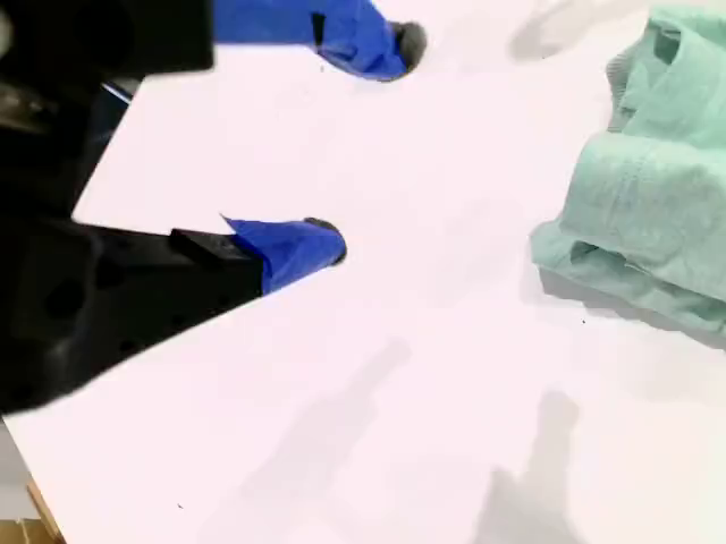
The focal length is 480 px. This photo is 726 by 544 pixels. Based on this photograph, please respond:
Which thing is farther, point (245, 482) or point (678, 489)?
point (245, 482)

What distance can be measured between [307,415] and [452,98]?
20.3 centimetres

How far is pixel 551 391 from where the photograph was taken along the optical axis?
0.182 meters

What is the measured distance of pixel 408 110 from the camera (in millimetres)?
270

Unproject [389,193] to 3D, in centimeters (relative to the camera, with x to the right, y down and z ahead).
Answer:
(0.1, -4.2, 26.6)

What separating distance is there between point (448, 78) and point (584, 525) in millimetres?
222

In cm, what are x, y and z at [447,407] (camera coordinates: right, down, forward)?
(2.6, 6.9, 21.1)

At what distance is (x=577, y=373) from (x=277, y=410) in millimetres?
184

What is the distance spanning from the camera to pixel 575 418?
17.5cm

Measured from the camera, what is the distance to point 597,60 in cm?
19.9

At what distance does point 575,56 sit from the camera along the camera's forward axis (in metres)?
0.206

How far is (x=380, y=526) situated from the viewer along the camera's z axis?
0.727ft

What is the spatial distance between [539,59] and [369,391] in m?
0.188

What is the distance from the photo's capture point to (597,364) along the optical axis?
6.84 inches

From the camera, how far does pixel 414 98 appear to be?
10.60 inches

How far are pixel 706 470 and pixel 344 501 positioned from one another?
159 mm

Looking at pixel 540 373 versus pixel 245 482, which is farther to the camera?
pixel 245 482

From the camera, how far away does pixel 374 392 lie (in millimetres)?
242

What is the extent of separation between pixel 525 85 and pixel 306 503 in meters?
0.250

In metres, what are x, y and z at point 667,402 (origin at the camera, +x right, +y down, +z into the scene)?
(0.088, 0.049, 0.157)
